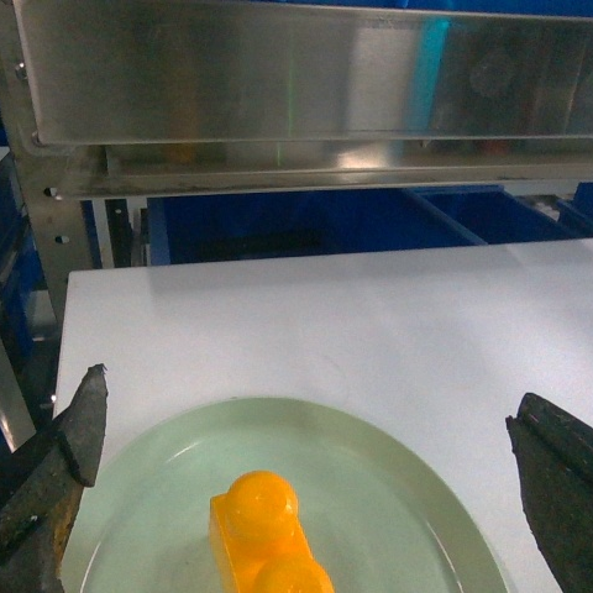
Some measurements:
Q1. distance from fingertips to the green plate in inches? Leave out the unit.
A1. 6.3

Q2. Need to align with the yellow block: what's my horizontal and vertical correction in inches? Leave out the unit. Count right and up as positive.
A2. -0.4, -3.3

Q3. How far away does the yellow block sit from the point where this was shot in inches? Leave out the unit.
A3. 6.7

